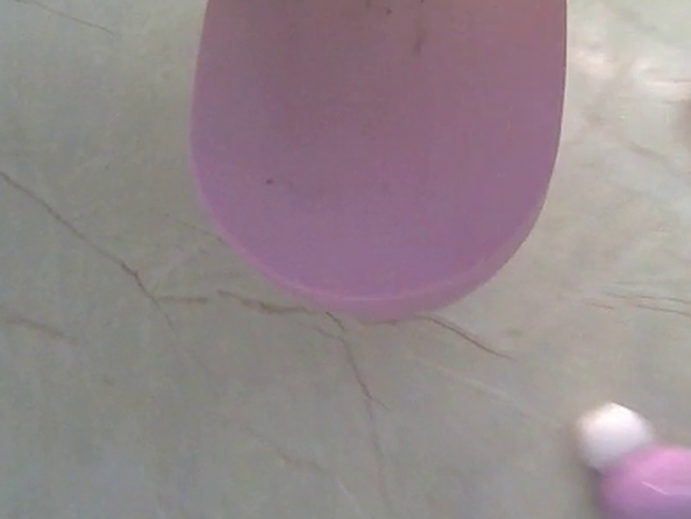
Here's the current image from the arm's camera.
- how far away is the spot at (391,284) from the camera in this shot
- That's 70mm.
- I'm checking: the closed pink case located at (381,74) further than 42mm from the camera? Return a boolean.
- true
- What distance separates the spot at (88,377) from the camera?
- Maybe 136mm.
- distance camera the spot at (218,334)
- It's roughly 135mm from the lens.
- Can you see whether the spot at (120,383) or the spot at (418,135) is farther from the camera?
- The spot at (120,383) is deeper.
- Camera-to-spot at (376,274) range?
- 70mm from the camera.
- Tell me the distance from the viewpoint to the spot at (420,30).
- Approximately 72mm.
